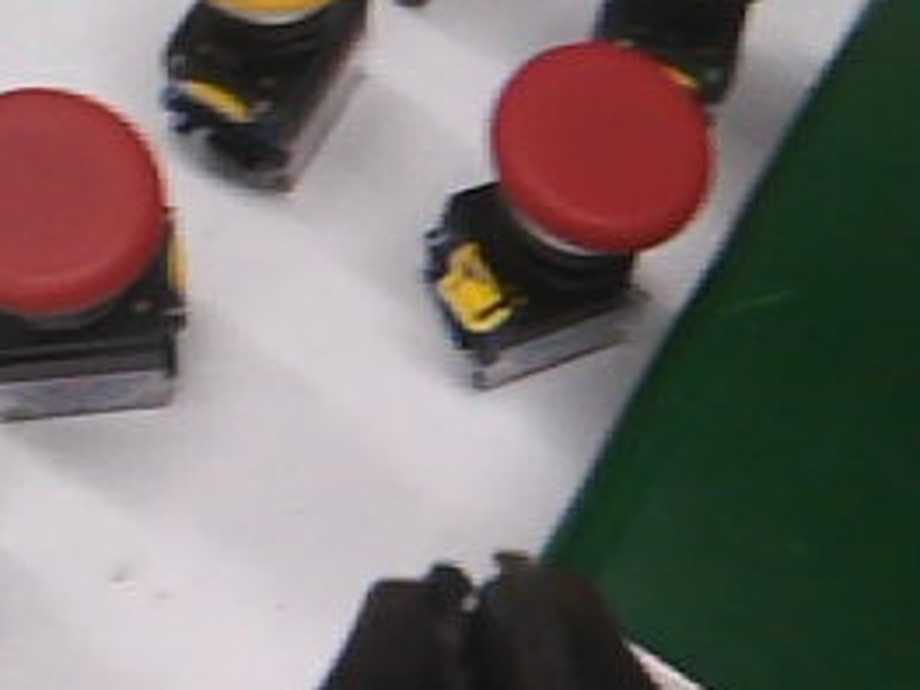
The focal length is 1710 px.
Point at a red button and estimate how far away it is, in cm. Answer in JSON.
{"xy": [40, 190], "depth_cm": 26.8}
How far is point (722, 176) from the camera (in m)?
0.369
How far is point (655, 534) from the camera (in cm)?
26.6
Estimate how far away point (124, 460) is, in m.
0.332
